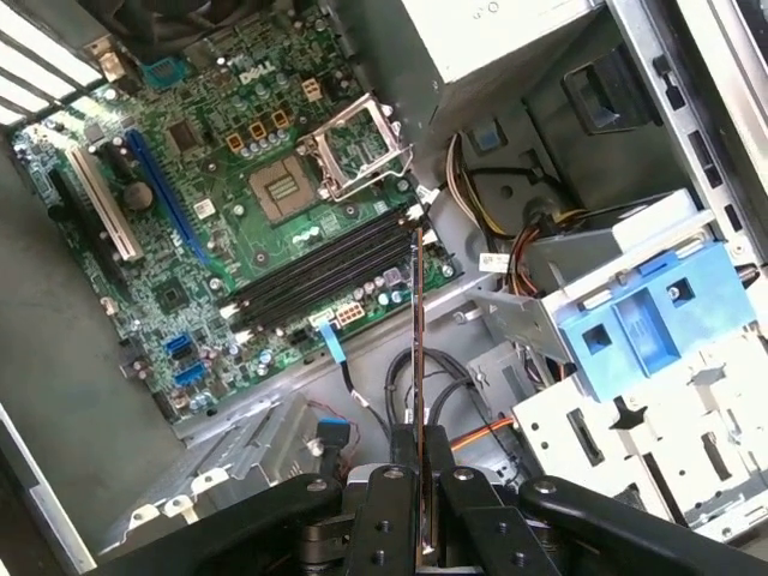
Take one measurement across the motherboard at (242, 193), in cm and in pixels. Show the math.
Actual size: about 24.8 cm
Endpoints: (85, 271), (389, 122)
Size in the image = sqrt((389 - 85)^2 + (271 - 122)^2) = 339 px
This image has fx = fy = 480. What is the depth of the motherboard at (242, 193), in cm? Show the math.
Distance = focal length * actual size / size in the image = 480 * 24.8 / 339 = 35.1 cm
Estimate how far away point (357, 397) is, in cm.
34.9
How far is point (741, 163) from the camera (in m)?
0.205
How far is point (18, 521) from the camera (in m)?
0.197
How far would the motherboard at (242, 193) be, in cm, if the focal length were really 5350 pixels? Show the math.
Distance = focal length * actual size / size in the image = 5350 * 24.8 / 339 = 391.4 cm
